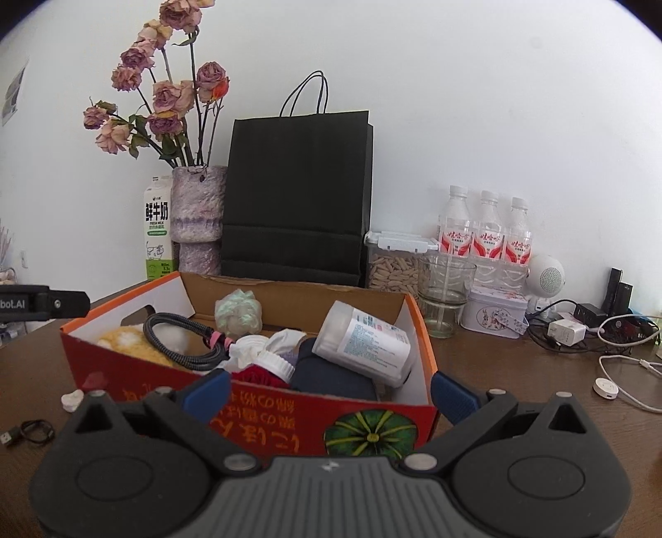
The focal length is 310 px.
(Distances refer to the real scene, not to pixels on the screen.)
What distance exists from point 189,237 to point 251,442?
1.488ft

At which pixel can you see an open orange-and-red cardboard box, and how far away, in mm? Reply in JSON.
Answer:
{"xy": [290, 418], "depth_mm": 182}

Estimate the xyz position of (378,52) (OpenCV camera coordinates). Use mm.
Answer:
(93, -495, 466)

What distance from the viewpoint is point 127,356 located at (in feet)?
0.618

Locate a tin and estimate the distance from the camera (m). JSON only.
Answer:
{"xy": [495, 313], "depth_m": 0.438}

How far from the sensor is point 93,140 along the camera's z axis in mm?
660

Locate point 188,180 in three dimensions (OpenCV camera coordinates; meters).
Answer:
(-0.267, -0.221, 0.500)

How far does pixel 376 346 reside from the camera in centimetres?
24.9

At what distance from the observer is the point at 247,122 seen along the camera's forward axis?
1.556 feet

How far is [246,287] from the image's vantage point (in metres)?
0.407

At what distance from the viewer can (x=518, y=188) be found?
49.0cm

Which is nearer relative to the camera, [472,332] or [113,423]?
[113,423]

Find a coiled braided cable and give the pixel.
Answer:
[178, 335]

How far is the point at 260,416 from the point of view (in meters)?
0.186

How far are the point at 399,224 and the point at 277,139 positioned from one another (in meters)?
0.274

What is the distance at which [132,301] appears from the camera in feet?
1.031

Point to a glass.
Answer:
(445, 290)

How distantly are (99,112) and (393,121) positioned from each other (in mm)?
628

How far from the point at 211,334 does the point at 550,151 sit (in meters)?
0.672

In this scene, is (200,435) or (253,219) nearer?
(200,435)

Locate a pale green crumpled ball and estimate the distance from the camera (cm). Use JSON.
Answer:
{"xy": [239, 313], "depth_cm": 36.5}

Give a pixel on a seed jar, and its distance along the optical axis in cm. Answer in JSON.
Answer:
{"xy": [393, 265], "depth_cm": 48.3}

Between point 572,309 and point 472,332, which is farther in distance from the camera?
point 572,309
